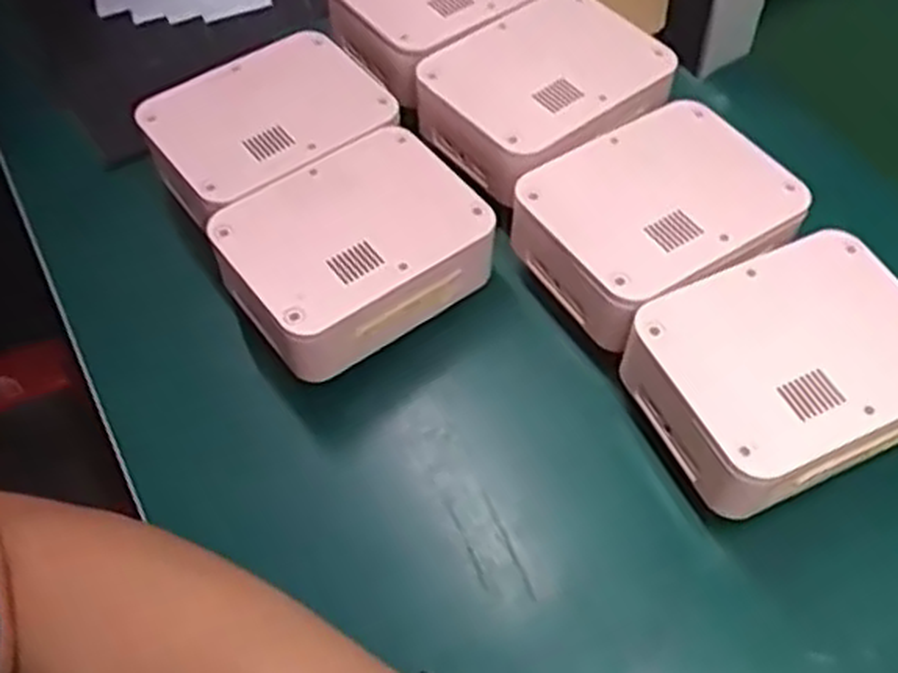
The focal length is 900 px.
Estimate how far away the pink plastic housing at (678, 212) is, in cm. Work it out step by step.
Opposite edges: (541, 283), (754, 142)
Real span ≈ 13.3 cm
Apparent span = √((754 - 541)² + (283 - 142)²) = 255 px
Distance = focal length · real span / apparent span = 900 · 13.3 / 255 = 46.9 cm
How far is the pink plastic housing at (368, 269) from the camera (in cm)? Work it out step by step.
Opposite edges: (244, 313), (464, 181)
Real span ≈ 13.7 cm
Apparent span = √((464 - 244)² + (313 - 181)²) = 257 px
Distance = focal length · real span / apparent span = 900 · 13.7 / 257 = 48.0 cm
